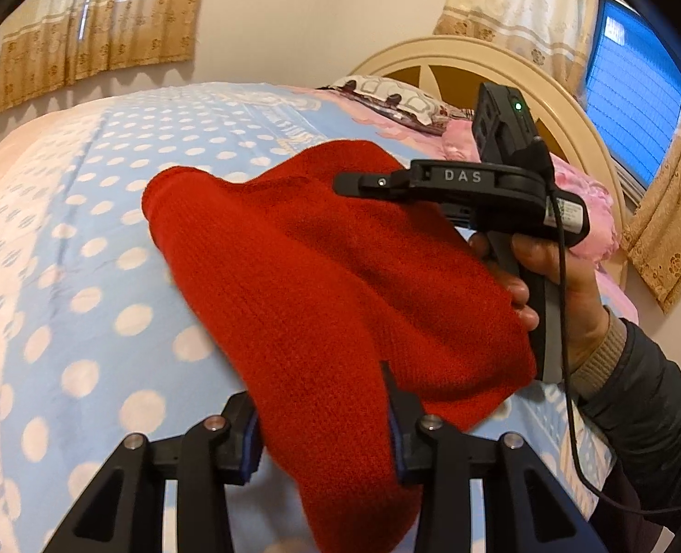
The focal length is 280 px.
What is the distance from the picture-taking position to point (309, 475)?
0.245 feet

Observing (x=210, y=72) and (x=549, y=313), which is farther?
(x=210, y=72)

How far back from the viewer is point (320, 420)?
0.08 m

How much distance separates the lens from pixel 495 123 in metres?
0.15

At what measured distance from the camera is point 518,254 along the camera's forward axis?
0.506ft

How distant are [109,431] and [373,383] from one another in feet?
0.49

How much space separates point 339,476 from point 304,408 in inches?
1.00

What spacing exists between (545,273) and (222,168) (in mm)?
375

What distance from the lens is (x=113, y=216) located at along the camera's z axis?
22.5cm

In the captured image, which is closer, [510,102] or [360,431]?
[360,431]

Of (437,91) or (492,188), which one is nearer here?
(492,188)

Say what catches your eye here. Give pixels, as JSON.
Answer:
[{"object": "small red knitted garment", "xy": [313, 278]}, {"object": "blue polka-dot bedspread", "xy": [78, 260]}]

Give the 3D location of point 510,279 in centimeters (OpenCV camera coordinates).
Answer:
(11.2, 0.0, 16.3)

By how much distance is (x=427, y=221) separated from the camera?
0.17 meters

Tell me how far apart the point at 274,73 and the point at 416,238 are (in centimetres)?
221.6

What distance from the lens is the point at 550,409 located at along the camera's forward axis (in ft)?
0.64

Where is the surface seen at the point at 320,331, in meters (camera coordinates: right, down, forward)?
(-0.007, 0.019, 0.097)

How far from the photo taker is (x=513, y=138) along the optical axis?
13.8cm
